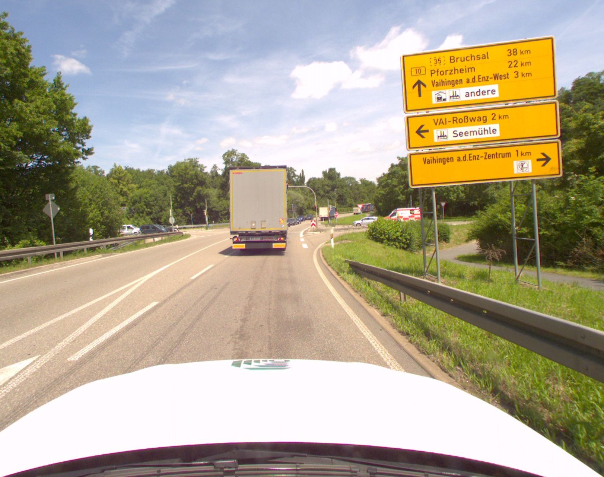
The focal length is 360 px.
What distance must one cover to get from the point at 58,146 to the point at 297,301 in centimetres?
1439

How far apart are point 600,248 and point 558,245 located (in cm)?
291

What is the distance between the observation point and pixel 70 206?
67.3ft

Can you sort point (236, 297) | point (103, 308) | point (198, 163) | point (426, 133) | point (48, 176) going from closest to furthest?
point (103, 308) → point (236, 297) → point (426, 133) → point (48, 176) → point (198, 163)

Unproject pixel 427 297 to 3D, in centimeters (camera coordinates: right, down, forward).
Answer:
(156, 74, 495)

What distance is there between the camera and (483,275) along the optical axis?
972cm

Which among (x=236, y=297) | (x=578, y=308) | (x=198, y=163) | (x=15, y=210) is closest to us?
(x=578, y=308)

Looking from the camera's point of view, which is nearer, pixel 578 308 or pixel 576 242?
pixel 578 308

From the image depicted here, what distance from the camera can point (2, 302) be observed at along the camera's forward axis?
662cm

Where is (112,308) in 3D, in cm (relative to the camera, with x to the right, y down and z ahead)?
(-356, 128, 638)

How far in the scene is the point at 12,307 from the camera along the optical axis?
20.3ft

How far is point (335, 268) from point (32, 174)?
17067 millimetres

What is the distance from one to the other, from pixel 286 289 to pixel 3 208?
1295 centimetres

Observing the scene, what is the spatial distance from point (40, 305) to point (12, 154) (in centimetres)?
974

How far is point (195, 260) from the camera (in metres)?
14.6

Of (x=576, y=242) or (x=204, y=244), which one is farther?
(x=204, y=244)

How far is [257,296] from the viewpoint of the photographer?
7.48 m

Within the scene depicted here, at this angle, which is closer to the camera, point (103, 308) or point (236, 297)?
point (103, 308)

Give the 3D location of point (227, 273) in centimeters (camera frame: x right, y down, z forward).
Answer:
(-232, 105, 1078)

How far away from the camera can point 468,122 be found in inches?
316

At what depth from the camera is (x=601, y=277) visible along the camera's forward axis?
43.5 feet

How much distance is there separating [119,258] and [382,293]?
12897 millimetres

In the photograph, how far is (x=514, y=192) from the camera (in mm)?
24860
